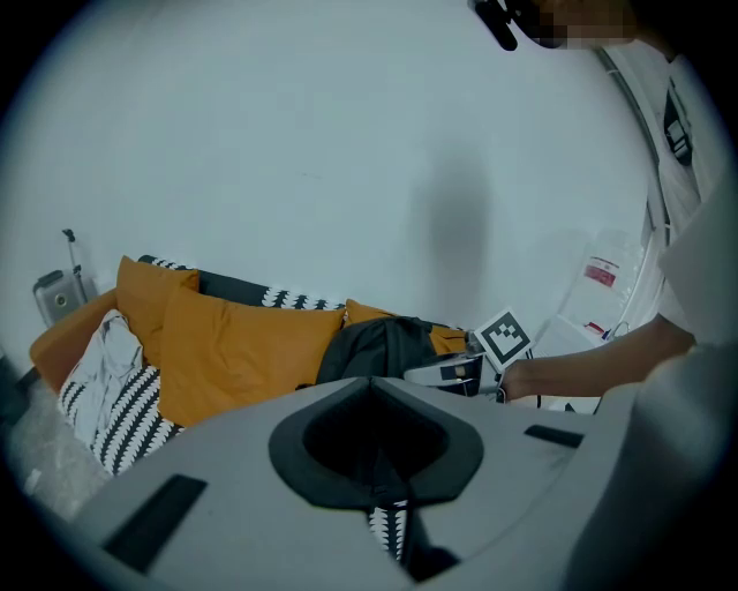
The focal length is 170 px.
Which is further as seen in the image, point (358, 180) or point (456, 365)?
point (358, 180)

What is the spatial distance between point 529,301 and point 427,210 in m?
0.681

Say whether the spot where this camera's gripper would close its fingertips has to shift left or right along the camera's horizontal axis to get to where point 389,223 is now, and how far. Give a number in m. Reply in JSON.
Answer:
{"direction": "right", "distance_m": 0.051}

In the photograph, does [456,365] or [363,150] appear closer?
[456,365]

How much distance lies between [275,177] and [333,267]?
35.2 centimetres

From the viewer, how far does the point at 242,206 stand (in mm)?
474

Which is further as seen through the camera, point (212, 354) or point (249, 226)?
point (249, 226)

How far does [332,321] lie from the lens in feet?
1.511

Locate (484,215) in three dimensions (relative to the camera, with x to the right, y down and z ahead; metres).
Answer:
(0.399, -0.273, 0.516)

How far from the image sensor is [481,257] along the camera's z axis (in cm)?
57.9

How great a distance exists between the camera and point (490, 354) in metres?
0.197

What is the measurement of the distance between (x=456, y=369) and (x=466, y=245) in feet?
1.589

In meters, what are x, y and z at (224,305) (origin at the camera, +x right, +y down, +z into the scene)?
(-0.438, 0.036, 0.433)

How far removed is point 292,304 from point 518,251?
0.873 m

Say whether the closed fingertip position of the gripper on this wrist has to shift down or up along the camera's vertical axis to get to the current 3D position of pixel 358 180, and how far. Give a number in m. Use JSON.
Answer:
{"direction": "up", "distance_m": 0.393}

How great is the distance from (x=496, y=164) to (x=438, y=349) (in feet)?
2.157

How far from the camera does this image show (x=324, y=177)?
1.516ft

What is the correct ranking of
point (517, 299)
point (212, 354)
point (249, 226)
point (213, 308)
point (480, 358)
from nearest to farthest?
point (480, 358), point (212, 354), point (213, 308), point (249, 226), point (517, 299)

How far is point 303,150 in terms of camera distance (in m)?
0.423

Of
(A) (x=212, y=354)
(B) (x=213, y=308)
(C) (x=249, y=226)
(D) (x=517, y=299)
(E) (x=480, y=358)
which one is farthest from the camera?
(D) (x=517, y=299)

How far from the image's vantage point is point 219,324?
396 millimetres

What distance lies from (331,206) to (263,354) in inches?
18.40

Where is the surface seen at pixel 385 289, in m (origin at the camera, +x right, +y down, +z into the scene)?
(0.054, -0.015, 0.614)

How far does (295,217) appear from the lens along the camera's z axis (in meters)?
0.505

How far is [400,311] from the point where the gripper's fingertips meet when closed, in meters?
0.547

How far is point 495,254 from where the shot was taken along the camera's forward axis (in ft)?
1.884

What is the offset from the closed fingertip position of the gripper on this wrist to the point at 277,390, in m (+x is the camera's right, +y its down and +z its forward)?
(-0.239, 0.189, 0.260)
